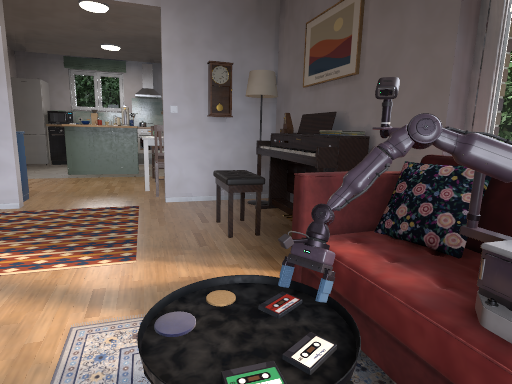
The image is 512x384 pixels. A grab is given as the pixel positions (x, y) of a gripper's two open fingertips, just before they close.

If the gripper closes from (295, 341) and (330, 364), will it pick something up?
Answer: Yes

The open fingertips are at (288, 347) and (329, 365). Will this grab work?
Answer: Yes

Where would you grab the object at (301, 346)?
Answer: [[292, 344], [329, 364]]

